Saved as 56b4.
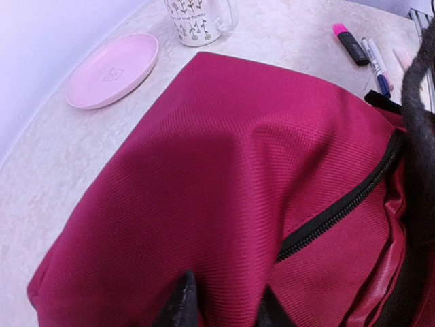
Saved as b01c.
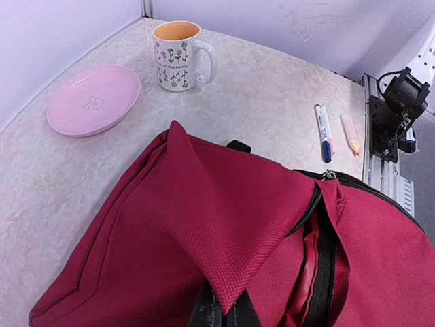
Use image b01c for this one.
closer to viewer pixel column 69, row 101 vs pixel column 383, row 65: Pixel column 69, row 101
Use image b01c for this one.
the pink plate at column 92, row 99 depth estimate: 43.1 cm
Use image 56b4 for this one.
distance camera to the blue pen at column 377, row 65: 28.5 cm
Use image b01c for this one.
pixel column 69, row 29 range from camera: 46.7 cm
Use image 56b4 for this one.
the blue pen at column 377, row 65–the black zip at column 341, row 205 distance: 30.6 cm
